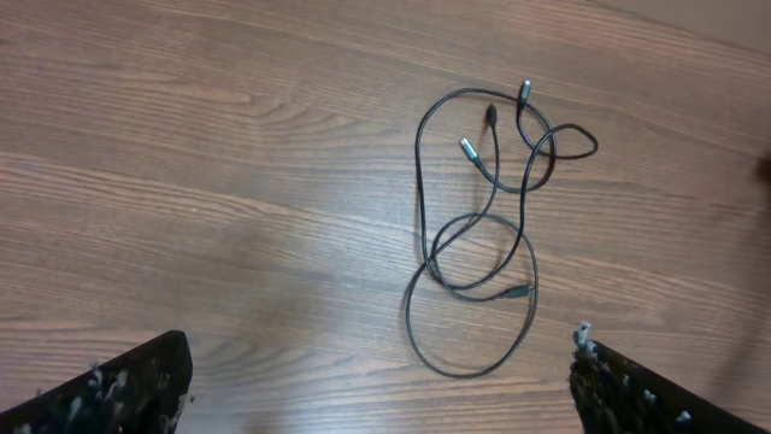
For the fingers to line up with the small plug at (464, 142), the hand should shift 10.0 centimetres right.
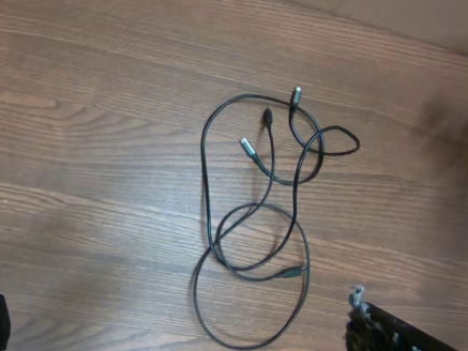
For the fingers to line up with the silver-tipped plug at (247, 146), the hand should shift 9.5 centimetres right.
